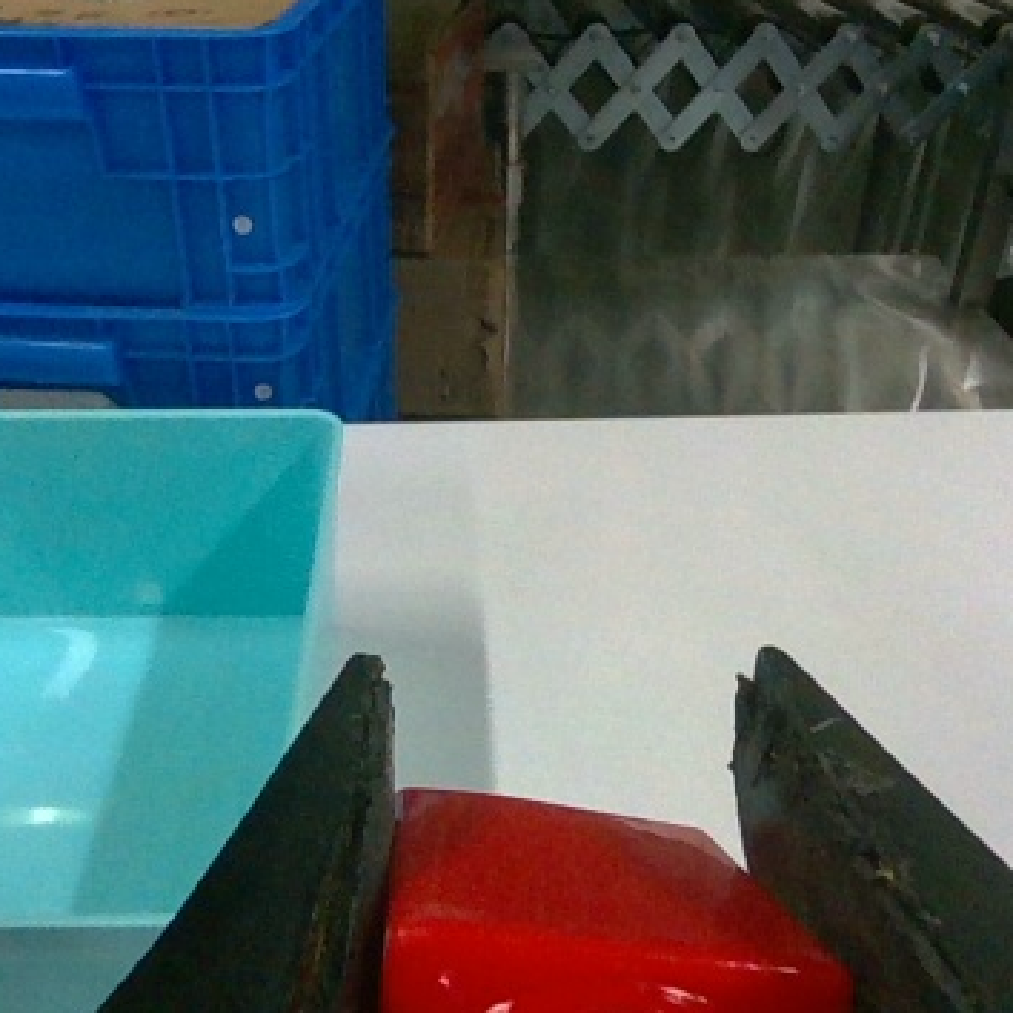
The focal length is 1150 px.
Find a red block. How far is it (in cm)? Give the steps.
Pixel: (596, 962)
Edges: (385, 952), (848, 984)
Size in the image = √((848 − 385)² + (984 − 952)²) = 464 px
Real size ≈ 3.1 cm
Distance = focal length × real size / size in the image = 1150 × 3.1 / 464 = 7.7 cm
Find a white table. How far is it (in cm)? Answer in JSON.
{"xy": [897, 576], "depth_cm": 54.8}
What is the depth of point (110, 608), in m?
0.49
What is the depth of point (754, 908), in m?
0.09
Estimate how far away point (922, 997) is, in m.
0.07
